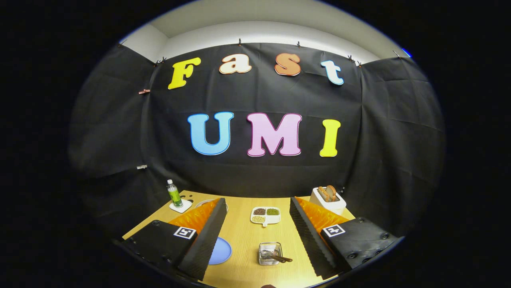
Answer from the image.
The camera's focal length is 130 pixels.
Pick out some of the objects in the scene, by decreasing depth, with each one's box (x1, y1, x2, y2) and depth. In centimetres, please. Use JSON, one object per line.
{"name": "colorful letter cutout", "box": [320, 119, 341, 157], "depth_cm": 85.8}
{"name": "colorful letter cutout", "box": [247, 113, 302, 157], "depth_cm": 84.5}
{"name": "colorful letter cutout", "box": [188, 112, 234, 156], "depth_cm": 80.6}
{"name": "colorful letter cutout", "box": [321, 60, 344, 85], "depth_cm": 79.1}
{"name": "colorful letter cutout", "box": [275, 53, 301, 76], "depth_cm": 78.7}
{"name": "colorful letter cutout", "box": [219, 54, 252, 74], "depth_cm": 76.7}
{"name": "colorful letter cutout", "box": [168, 57, 201, 90], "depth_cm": 73.0}
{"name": "green bottle", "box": [167, 180, 183, 208], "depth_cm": 59.7}
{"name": "white divided tray", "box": [250, 206, 281, 227], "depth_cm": 56.6}
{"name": "bread slice", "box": [326, 185, 338, 202], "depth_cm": 54.2}

